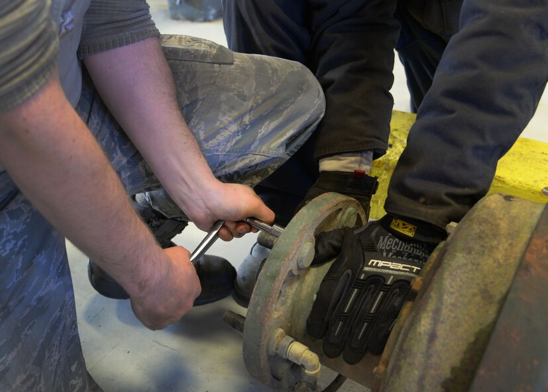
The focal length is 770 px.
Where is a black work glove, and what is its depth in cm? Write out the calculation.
Pixel: (362, 288)
Edges: (332, 357), (386, 220)
Span in pixels = sqrt((386 - 332)^2 + (357 - 220)^2) = 147 px
Physical span: about 19.6 cm
Depth = focal length * physical span / span in pixels = 770 * 19.6 / 147 = 102.7 cm
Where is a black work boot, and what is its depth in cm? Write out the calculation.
Pixel: (164, 233)
Edges: (89, 260), (234, 270)
Span in pixels = sqrt((234 - 89)^2 + (270 - 260)^2) = 145 px
Physical span: about 27.5 cm
Depth = focal length * physical span / span in pixels = 770 * 27.5 / 145 = 146.0 cm
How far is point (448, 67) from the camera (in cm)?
114.5
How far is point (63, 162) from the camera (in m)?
0.88
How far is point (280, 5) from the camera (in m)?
1.41
